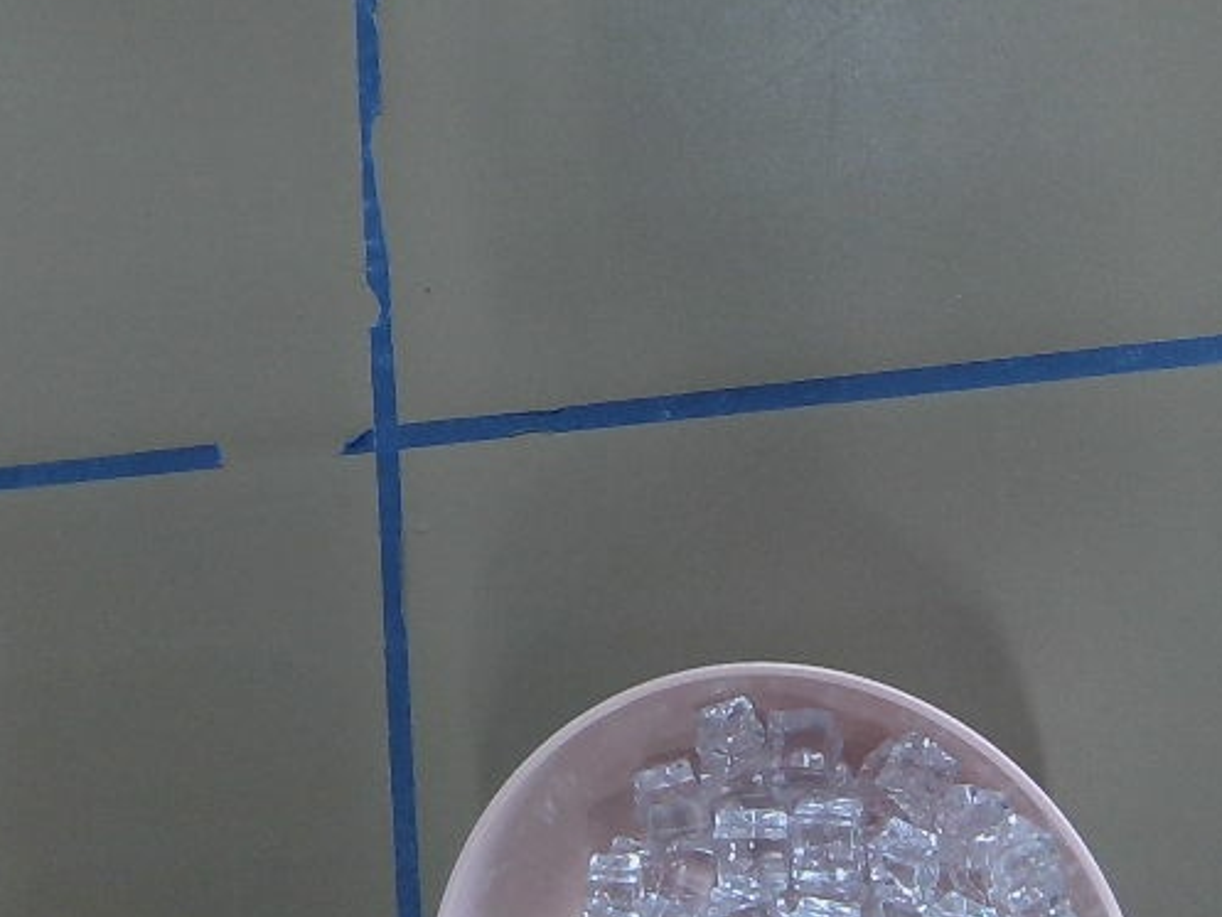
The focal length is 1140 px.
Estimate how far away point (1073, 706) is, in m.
0.402
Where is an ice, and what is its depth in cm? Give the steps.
Position in the image: (824, 824)
Opposite edges: (827, 797), (827, 896)
Apparent size = 896 - 797 = 99 px
Real size ≈ 3.1 cm
Depth = focal length × real size / apparent size = 1140 × 3.1 / 99 = 35.7 cm
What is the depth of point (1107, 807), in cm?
39.7
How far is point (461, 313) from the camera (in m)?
0.454
